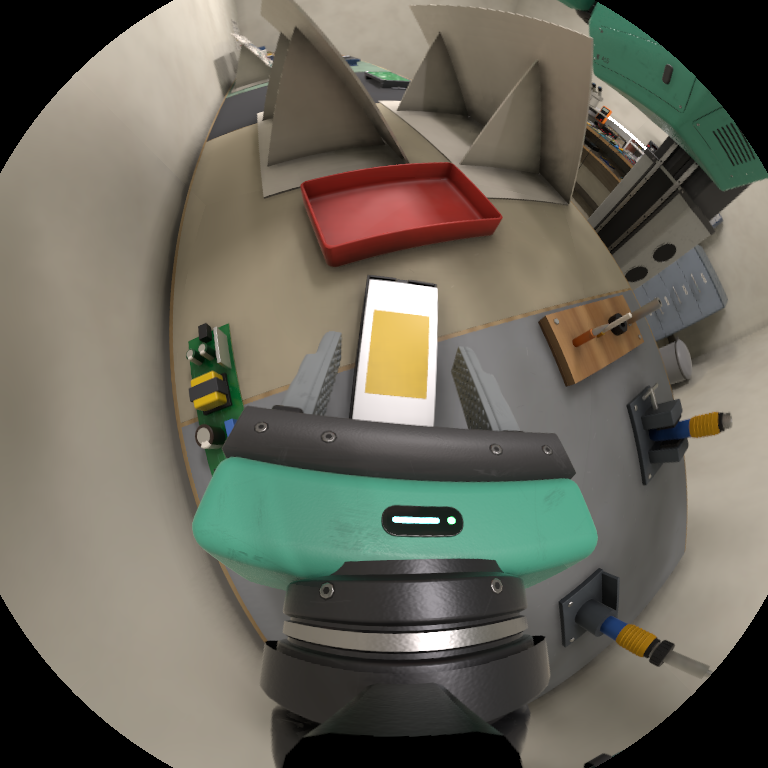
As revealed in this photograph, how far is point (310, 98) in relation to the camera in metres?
0.175

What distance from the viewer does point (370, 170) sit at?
226 mm

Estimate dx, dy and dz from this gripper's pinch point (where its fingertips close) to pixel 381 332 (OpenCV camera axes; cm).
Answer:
(-1.1, -1.5, 1.4)

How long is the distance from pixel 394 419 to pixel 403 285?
0.325ft

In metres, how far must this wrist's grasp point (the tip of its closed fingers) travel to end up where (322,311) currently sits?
0.087

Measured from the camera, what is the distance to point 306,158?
0.262 m

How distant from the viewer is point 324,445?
0.070m

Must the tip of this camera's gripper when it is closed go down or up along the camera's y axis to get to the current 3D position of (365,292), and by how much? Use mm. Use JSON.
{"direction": "up", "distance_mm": 52}

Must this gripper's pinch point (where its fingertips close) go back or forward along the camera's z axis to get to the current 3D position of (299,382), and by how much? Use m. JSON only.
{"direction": "back", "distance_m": 0.053}

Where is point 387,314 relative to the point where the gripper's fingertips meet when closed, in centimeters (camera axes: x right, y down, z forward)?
(-0.7, -2.9, 1.8)

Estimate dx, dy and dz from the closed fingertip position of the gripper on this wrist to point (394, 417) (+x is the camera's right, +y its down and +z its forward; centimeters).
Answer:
(-0.3, 4.1, 0.2)

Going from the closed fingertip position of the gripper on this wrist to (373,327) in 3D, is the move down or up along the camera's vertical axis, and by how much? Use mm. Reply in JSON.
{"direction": "up", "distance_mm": 19}

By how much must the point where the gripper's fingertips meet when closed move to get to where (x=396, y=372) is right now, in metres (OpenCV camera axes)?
(-0.001, 0.012, 0.008)

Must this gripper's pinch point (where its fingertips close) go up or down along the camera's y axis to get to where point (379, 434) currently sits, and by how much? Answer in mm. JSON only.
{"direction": "down", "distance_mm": 34}

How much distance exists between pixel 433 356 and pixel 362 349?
0.158 feet

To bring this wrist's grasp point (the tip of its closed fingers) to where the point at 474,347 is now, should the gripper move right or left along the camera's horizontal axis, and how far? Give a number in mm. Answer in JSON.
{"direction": "right", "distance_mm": 67}

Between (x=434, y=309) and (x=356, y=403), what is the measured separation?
0.289 feet

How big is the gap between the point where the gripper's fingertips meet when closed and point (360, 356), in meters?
0.027

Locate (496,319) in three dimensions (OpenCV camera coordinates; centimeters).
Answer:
(10.3, -5.9, 22.2)

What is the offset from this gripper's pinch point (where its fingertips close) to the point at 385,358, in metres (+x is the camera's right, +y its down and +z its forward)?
(-0.008, 0.003, 0.010)
